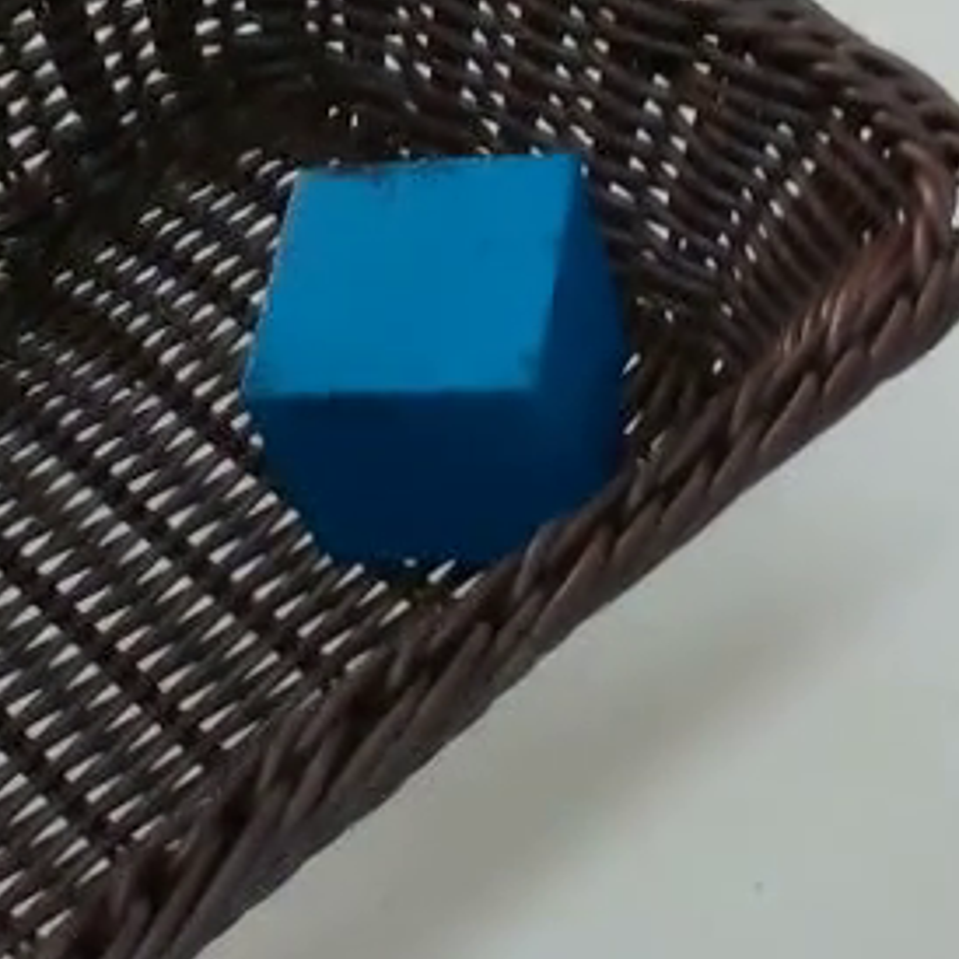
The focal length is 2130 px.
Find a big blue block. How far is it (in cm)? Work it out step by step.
Location: (432, 383)
Endpoints: (423, 165), (443, 560)
Span in pixels = √((443 - 423)² + (560 - 165)²) = 396 px
True span ≈ 7.2 cm
Distance from the camera = focal length × true span / span in pixels = 2130 × 7.2 / 396 = 38.7 cm
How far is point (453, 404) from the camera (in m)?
0.362
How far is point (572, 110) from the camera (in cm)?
43.6
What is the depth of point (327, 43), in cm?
47.2
